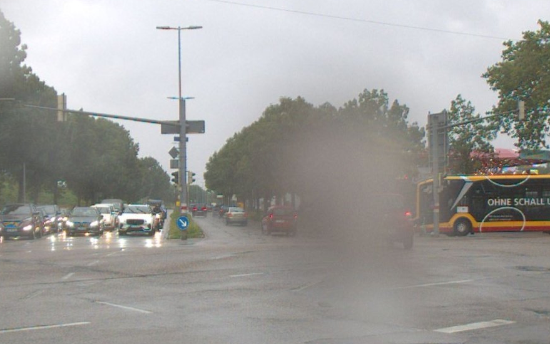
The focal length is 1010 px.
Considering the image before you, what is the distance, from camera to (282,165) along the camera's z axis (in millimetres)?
74137

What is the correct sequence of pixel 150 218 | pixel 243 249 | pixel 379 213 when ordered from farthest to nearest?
pixel 150 218, pixel 379 213, pixel 243 249

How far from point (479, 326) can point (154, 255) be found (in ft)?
37.7

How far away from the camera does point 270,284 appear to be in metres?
16.6

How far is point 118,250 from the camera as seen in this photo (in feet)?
84.0

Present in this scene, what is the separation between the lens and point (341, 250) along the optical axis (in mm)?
24851

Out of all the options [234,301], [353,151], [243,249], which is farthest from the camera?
[353,151]

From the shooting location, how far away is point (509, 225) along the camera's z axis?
57.0 metres

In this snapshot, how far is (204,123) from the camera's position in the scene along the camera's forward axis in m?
48.4

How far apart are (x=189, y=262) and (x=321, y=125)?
5017 cm

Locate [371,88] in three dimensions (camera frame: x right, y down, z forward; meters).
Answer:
(7.31, -6.05, 77.80)

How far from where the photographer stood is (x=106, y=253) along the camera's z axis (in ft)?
78.5

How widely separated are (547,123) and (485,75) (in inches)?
257

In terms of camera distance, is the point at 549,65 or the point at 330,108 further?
the point at 330,108

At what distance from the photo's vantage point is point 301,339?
10.9m

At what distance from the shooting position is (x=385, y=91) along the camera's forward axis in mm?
77788

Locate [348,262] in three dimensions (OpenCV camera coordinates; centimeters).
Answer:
(148, 177, 2076)

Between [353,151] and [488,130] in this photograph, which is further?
[353,151]

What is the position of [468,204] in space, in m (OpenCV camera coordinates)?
(10.66, 1.72, 56.75)

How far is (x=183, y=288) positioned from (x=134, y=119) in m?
31.1

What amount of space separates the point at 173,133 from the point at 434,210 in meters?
13.9

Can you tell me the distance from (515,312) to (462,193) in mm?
43605
